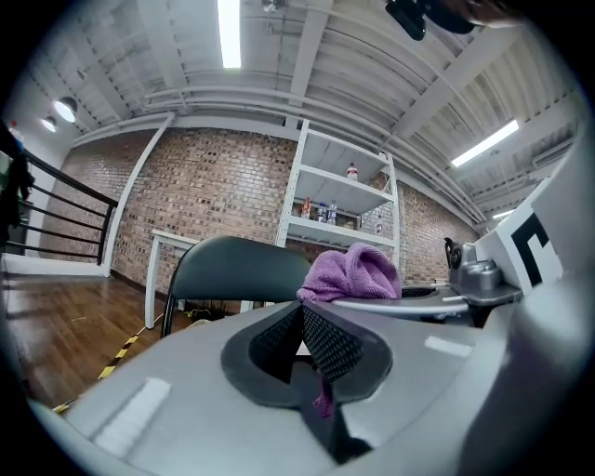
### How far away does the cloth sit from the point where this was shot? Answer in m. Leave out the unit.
0.11

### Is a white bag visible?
no

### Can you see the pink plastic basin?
no

